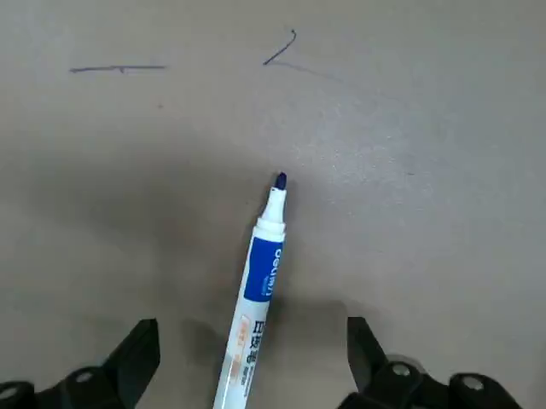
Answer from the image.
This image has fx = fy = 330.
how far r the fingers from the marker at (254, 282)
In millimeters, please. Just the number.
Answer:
22
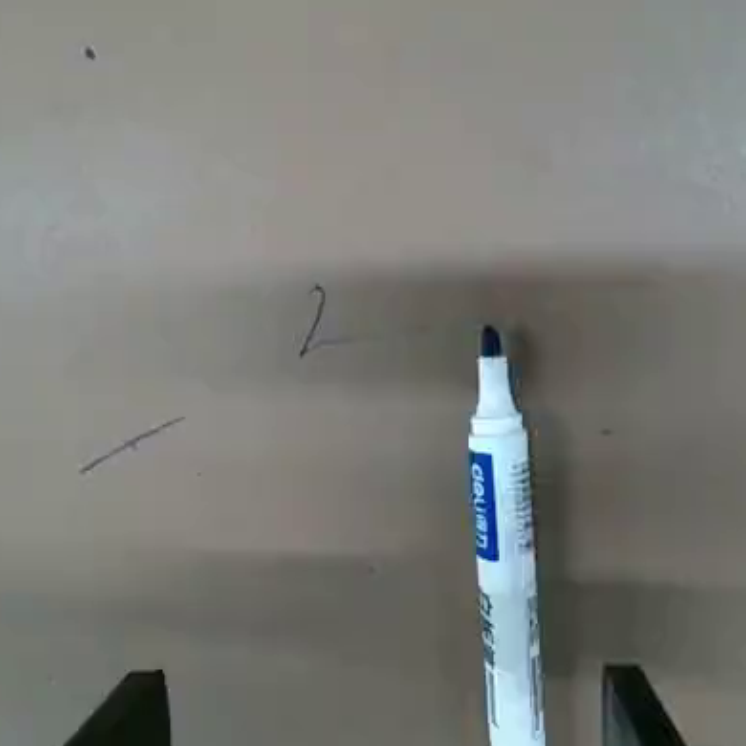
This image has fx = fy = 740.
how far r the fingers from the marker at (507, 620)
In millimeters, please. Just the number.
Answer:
33
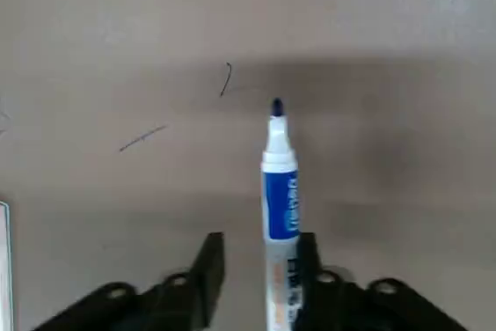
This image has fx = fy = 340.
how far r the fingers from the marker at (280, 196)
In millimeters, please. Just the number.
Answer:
39
